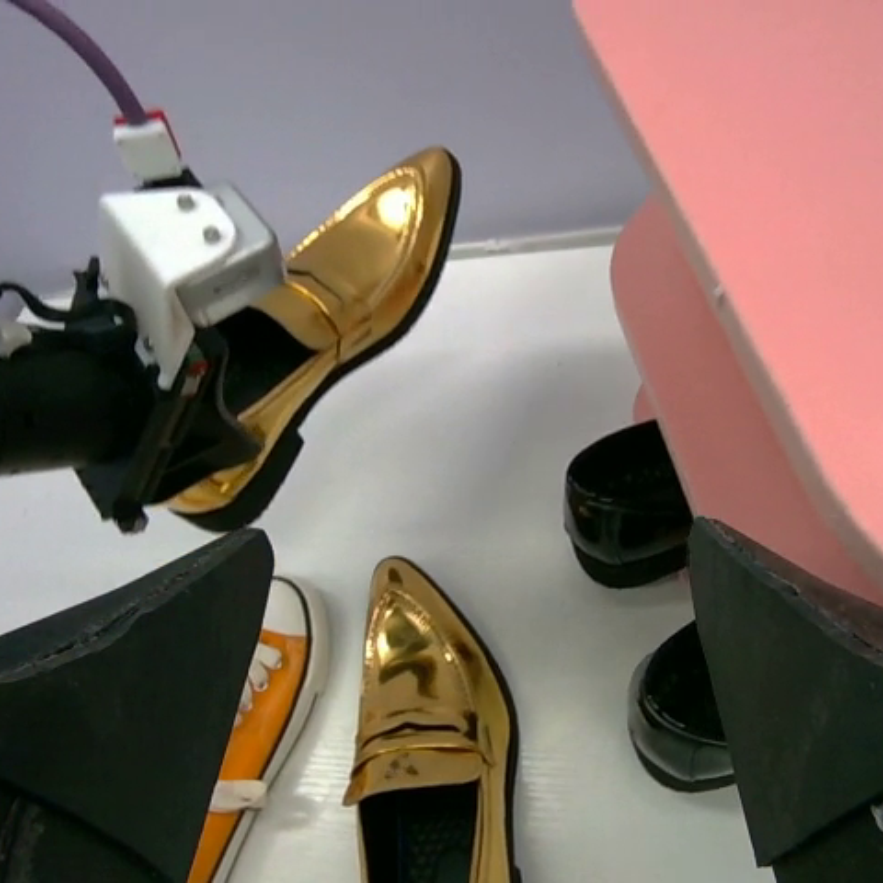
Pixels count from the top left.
The answer for where the orange sneaker is vertically in the image relative to the glossy black shoe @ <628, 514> is down.
Horizontal move in the image needed to bring the shiny gold loafer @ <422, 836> to the glossy black shoe: right.
Carrying the glossy black shoe to the lowest pink board @ <872, 166> means a horizontal move to the right in the frame.
